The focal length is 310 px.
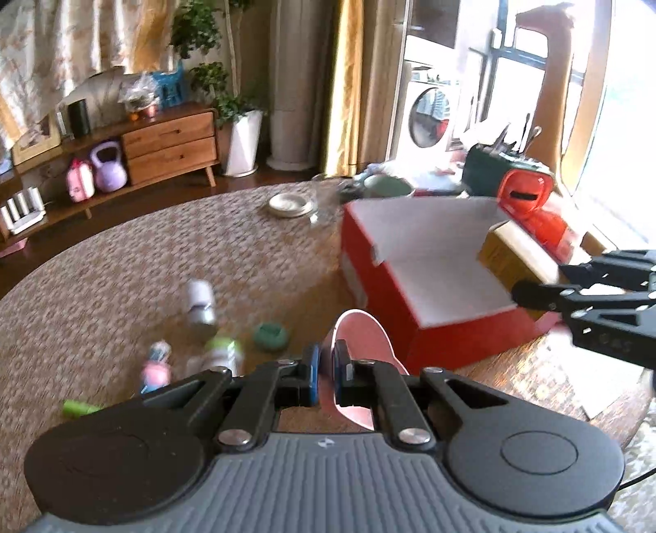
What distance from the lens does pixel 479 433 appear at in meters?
0.054

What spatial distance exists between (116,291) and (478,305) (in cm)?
54.0

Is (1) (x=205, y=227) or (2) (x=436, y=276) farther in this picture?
(1) (x=205, y=227)

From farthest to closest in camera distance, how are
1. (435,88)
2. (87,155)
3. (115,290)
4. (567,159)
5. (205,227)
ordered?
(435,88) → (87,155) → (567,159) → (205,227) → (115,290)

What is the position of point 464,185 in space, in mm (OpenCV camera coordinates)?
(319, -199, 629)

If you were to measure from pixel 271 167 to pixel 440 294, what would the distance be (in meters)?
1.732

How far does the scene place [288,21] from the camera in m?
1.257

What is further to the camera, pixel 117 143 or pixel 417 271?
pixel 117 143

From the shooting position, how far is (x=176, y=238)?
0.492 m

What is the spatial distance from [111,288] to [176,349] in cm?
17.8

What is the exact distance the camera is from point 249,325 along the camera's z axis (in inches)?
14.45

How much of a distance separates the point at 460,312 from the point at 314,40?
164.9 centimetres

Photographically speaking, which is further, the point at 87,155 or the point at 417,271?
the point at 87,155

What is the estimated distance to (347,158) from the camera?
1749 mm

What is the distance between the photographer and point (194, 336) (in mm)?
328

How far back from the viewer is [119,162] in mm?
1254

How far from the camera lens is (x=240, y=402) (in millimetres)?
74

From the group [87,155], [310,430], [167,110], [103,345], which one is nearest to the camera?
[310,430]

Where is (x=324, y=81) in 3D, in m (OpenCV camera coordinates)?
(0.001, -1.063, 1.477)

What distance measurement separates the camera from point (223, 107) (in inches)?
55.72

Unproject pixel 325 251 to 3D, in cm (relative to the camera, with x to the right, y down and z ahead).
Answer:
(0.1, -3.4, 48.8)

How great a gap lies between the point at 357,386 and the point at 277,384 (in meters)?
0.025

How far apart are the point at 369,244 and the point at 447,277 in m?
0.194
